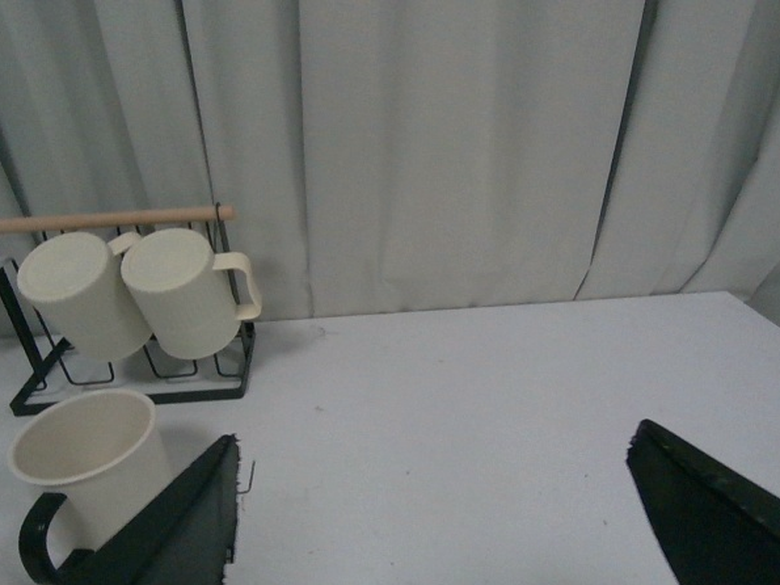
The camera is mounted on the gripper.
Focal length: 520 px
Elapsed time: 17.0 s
<question>Quick sanity check: is the cup at pixel 83,454 closer than 0.58 m to the end effector tips?</question>
<answer>yes</answer>
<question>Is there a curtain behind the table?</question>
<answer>Yes, there is.</answer>
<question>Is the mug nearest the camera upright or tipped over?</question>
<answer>Upright.</answer>
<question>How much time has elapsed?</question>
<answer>17.0 s</answer>
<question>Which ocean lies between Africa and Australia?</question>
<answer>The Indian Ocean lies between Africa and Australia.</answer>
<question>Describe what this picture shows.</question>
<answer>A white table in front of pale grey curtains holds a dark wire rack with two cream mugs and another mug with a dark handle, with black gripper fingers at the edges.</answer>
